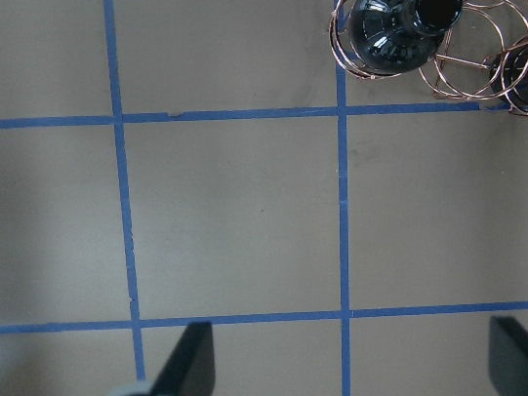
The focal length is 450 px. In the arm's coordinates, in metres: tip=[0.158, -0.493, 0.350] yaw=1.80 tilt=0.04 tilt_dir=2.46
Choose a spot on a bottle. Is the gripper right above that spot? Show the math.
Bottle: at (402, 15)
Spot straight below the gripper: (315, 187)
Offset right in the picture ≈ 0.049 m
Offset up in the picture ≈ 0.136 m
Picture right, in the arm's axes = (cos(yaw), sin(yaw)) = (cos(1.80), sin(1.80)) = (-0.227, 0.974)
Picture up, in the arm's axes = (-sin(yaw), cos(yaw)) = (-0.974, -0.227)
Move = offset right · picture right + offset up · picture up = 0.049 · (-0.227, 0.974) + 0.136 · (-0.974, -0.227) = (-0.144, 0.017) m
New position = tip + move = (0.158, -0.493) + (-0.144, 0.017) = (0.014, -0.476) m
Length of the move = √((-0.144)² + 0.017²) = 0.145 m
Lined up (within 0.02 m)? 0.145 ≥ 0.02, so no
